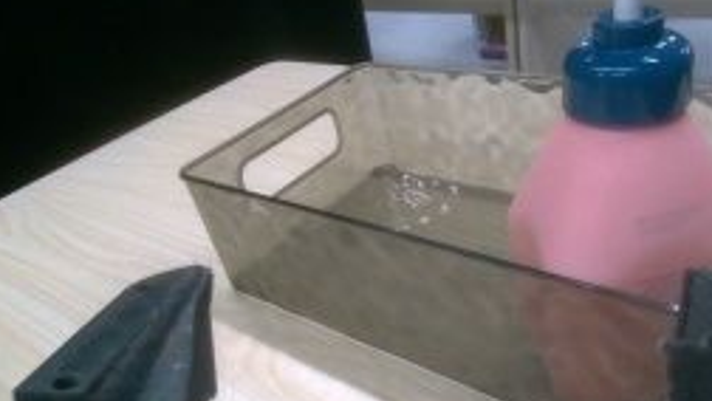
1. Would the blue cap located at <628, 69> make it through a 5 centimetres-wide passage?
yep
2. I'd like the distance from the camera to the blue cap located at <628, 69>. (Unit: centimeters)
17.4 centimetres
3. How far into the scene is the bottle, counting from the camera (centimeters)?
18.4 centimetres
